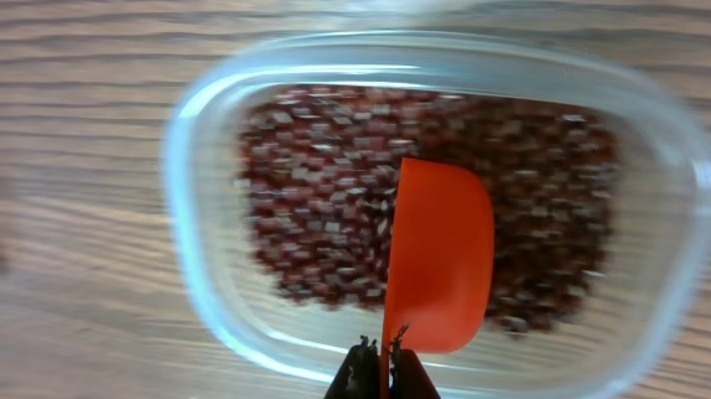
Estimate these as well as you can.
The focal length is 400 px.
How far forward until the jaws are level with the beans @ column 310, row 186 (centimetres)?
7.2 centimetres
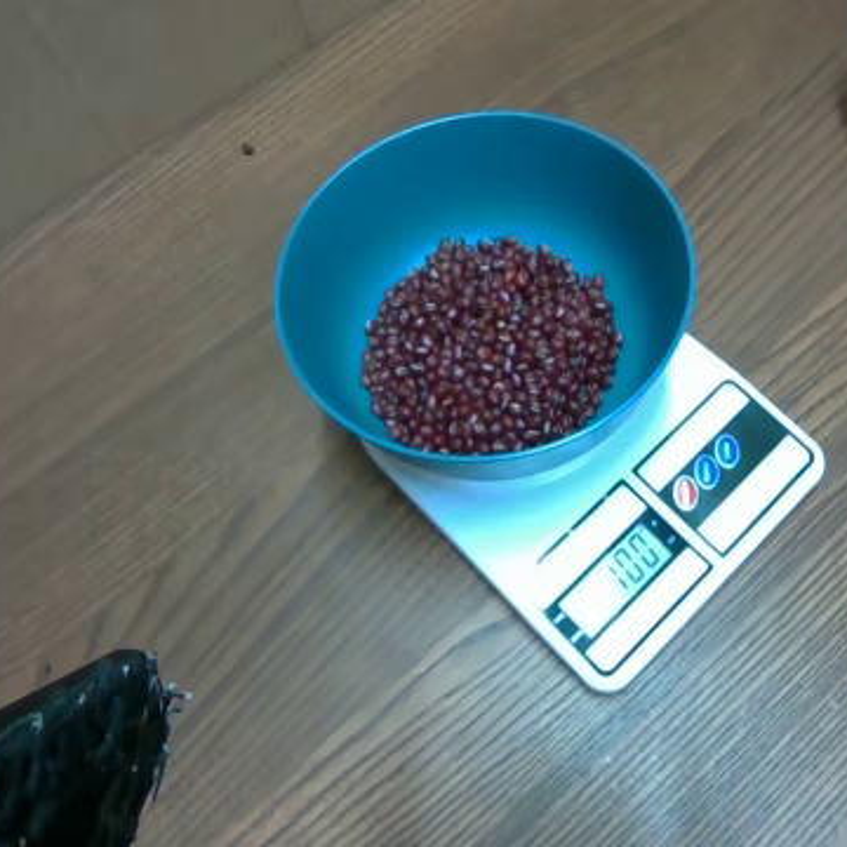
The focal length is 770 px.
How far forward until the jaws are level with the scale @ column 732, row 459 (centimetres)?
23.7 centimetres
